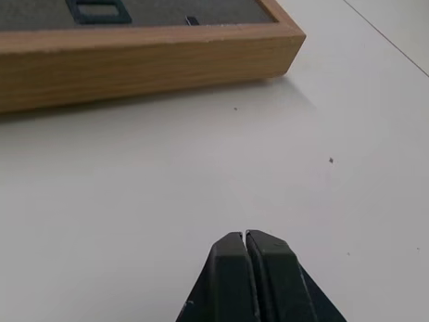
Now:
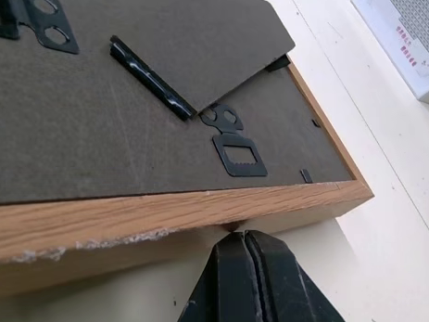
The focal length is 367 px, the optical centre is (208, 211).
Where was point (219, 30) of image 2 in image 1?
out of view
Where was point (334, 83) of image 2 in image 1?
out of view
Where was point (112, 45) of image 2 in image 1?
out of view
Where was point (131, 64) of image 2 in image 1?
out of view
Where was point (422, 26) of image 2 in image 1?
out of view
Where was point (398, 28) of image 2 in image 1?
out of view
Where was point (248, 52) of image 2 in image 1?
out of view
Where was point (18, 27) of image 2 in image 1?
out of view
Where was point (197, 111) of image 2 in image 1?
out of view
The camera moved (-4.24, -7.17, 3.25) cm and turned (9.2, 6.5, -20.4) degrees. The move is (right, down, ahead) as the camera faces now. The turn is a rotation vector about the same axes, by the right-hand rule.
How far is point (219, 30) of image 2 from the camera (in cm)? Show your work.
Same point in image 1: out of view, so can't triangulate
Depth ~ 13.9 cm
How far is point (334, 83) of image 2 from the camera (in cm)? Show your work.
Same point in image 1: out of view, so can't triangulate
Depth ~ 27.2 cm
